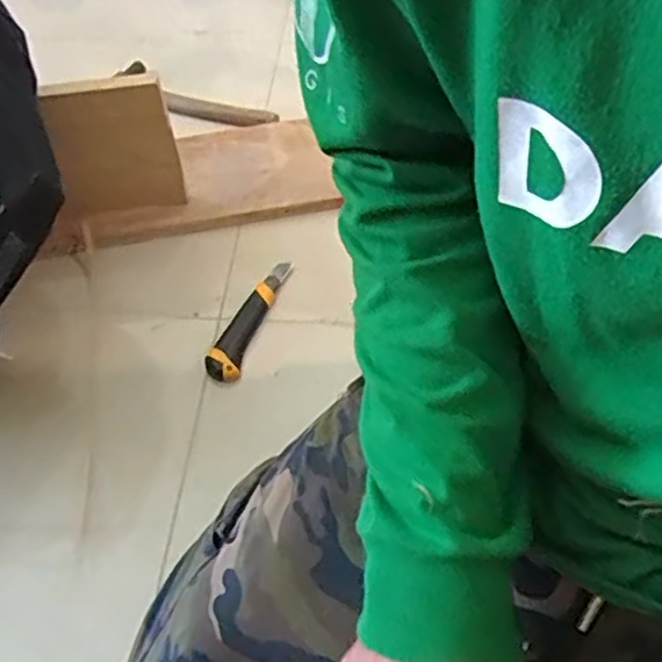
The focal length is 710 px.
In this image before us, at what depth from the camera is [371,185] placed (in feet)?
1.124

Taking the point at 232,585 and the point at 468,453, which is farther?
the point at 232,585

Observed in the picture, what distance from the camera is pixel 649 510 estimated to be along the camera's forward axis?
337mm

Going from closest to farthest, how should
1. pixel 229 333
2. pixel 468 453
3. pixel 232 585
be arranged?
pixel 468 453, pixel 232 585, pixel 229 333

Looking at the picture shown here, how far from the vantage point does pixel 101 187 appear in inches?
33.29

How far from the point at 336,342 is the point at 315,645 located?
42.9cm

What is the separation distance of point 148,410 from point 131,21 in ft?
3.026

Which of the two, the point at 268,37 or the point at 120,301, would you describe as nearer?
the point at 120,301

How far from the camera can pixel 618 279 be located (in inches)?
10.04

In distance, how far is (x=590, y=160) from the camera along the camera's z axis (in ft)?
0.737

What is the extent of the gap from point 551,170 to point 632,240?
0.037 metres

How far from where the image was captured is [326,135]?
0.340 m

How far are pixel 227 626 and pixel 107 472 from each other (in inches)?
13.48

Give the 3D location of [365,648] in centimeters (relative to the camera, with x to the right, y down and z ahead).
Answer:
(1.6, 14.9, 33.2)

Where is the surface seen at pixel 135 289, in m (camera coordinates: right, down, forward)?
(-0.238, -0.050, 0.862)

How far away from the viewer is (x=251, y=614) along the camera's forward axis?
44.0cm

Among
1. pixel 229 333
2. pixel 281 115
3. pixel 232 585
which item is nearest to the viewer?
pixel 232 585

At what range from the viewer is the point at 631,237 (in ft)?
0.787

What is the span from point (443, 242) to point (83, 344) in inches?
22.87

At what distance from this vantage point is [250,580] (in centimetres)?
44.5

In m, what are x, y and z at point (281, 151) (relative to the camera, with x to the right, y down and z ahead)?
(-0.069, -0.249, 0.984)

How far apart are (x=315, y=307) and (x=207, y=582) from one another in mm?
433

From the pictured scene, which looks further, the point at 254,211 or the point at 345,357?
the point at 254,211
